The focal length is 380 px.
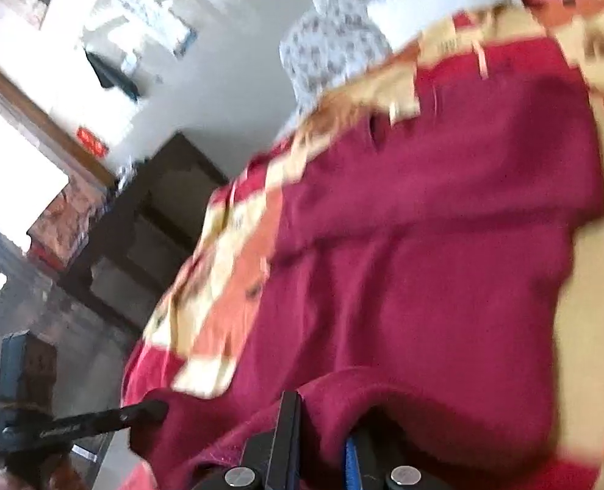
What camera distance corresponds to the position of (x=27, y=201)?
2.09 metres

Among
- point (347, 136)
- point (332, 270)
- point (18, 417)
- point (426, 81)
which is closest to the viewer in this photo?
point (18, 417)

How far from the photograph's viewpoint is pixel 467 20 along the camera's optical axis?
22.70 inches

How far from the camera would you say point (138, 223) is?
102.71 inches

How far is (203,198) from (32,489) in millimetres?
2249

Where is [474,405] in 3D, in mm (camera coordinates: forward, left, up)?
(182, -98, -88)

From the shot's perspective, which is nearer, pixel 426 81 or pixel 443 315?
pixel 443 315

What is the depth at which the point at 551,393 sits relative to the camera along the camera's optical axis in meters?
0.16

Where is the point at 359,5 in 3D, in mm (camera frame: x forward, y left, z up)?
(970, -164, 739)

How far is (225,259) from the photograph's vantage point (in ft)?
2.03

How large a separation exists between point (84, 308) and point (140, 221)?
75.4cm

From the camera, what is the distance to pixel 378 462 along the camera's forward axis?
0.08 m

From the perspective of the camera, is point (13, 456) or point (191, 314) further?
point (191, 314)

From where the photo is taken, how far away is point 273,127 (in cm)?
183.9

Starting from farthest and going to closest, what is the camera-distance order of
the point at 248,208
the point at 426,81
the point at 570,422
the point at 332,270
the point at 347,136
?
the point at 248,208
the point at 426,81
the point at 347,136
the point at 332,270
the point at 570,422

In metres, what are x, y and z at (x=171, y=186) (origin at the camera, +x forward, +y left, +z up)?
(2.363, 0.851, 0.403)

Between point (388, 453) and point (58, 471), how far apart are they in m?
0.31

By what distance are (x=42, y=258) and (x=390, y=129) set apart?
2.36 meters

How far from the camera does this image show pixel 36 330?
2017 millimetres

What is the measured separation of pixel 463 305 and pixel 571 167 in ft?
0.47

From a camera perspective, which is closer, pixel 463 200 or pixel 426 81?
pixel 463 200

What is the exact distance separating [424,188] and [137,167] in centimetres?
196.1

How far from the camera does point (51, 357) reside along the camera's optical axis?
0.30 meters
